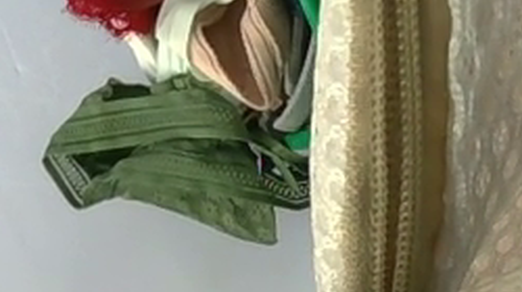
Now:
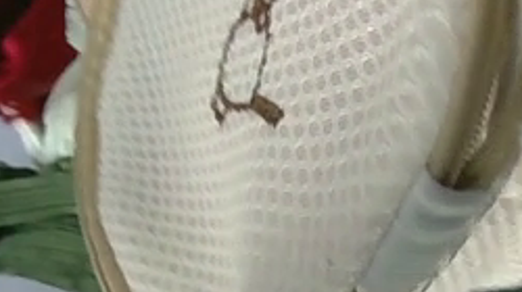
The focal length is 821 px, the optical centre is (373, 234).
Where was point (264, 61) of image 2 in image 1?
moved
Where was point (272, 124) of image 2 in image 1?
moved
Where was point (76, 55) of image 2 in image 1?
out of view
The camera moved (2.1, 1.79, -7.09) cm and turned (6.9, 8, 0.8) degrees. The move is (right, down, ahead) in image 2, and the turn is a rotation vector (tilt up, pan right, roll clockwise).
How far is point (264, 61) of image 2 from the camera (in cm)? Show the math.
In image 1: it moved, so can't triangulate
Depth by eye ≈ 16.4 cm
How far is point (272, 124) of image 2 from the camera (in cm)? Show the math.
In image 1: it moved, so can't triangulate
Depth by eye ≈ 16.0 cm
